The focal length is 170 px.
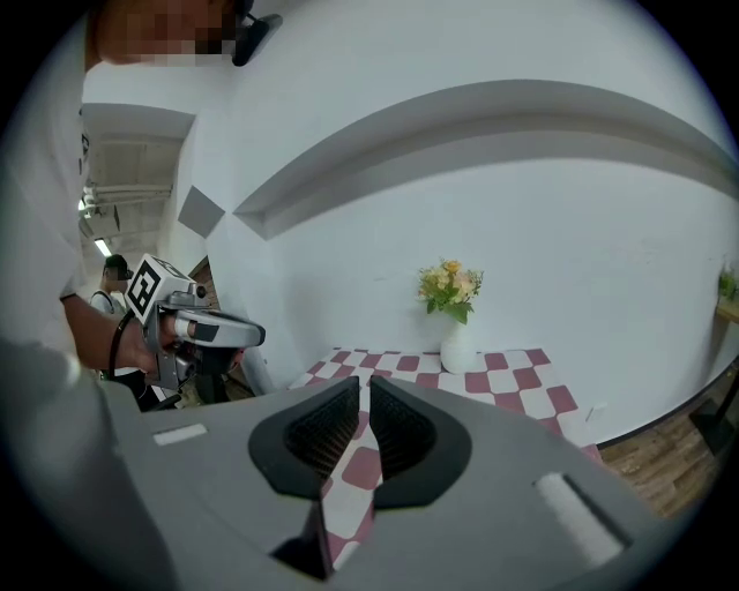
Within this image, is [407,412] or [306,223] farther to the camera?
[306,223]

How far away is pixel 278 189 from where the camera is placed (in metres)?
0.606

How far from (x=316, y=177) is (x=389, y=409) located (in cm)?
76.2

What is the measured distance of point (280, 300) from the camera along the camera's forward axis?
87.3cm

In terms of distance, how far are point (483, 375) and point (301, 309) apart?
780mm

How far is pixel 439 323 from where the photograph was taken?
1.817 ft

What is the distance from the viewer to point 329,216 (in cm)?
62.3

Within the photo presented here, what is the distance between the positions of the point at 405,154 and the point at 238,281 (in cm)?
84.1

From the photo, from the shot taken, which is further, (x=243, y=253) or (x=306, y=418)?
(x=243, y=253)

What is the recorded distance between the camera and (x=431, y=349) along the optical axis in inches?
23.18

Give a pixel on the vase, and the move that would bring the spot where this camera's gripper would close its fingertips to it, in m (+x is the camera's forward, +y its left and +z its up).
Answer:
(458, 345), offset (0.324, -0.247, -0.086)

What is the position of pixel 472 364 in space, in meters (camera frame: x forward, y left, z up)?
(0.438, -0.295, -0.201)

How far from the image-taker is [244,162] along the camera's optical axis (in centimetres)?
54.6

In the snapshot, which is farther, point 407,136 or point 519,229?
point 407,136

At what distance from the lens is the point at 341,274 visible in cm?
66.7

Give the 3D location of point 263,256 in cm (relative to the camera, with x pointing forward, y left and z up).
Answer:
(80.4, 54.2, 19.1)

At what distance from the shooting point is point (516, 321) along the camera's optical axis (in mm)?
444

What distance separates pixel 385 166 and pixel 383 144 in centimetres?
8.0
